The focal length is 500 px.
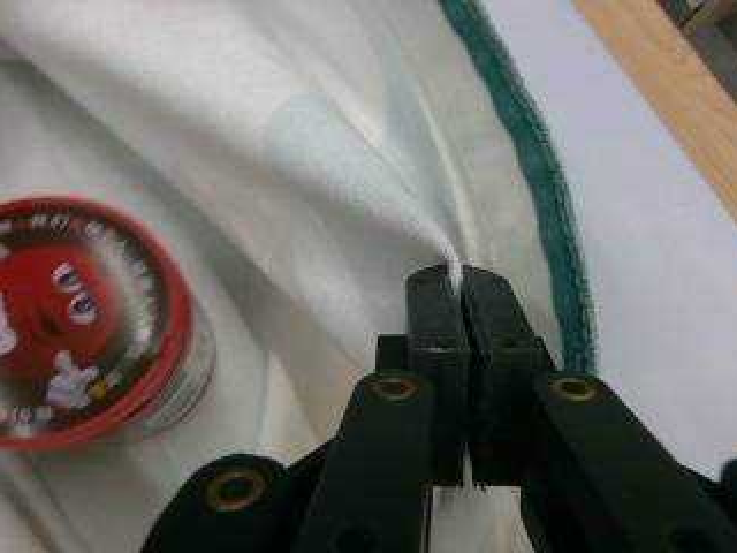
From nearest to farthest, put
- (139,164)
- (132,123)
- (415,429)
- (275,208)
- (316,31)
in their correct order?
(415,429)
(275,208)
(132,123)
(139,164)
(316,31)

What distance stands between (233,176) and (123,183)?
7.9 cm

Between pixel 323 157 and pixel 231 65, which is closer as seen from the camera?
pixel 323 157

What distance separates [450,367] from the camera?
0.079m

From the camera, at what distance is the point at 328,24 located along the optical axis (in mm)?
244

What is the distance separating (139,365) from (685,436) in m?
0.234

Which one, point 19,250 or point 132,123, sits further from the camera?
point 132,123

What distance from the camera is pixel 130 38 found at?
170 mm

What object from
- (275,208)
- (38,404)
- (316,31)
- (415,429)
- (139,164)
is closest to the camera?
(415,429)

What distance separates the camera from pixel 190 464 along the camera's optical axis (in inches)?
7.37

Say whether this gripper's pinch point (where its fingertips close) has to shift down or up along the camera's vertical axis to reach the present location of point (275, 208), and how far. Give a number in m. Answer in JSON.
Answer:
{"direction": "up", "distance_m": 0.029}

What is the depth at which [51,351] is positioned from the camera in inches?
4.83

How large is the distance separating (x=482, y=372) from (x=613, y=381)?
0.178 m

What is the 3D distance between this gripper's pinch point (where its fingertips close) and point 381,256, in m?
0.030

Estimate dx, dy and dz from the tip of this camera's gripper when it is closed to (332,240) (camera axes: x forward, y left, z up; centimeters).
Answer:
(3.3, 2.8, 1.9)

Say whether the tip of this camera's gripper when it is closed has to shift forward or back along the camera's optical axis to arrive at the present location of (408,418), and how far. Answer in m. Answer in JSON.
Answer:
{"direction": "back", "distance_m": 0.045}

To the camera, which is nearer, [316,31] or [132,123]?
[132,123]

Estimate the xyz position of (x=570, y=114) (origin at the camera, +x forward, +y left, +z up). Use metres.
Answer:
(0.269, -0.112, 0.090)

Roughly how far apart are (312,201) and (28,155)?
143 millimetres

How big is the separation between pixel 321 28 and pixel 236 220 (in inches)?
4.96

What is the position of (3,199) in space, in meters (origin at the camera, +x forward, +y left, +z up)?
(0.205, 0.141, 0.030)

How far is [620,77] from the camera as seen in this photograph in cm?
28.4

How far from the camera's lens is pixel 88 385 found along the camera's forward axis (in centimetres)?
12.3

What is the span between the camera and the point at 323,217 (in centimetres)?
14.1

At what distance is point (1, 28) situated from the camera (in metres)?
0.191

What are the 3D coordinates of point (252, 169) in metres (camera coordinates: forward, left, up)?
(0.152, 0.034, 0.032)

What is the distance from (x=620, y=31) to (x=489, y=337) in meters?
0.331
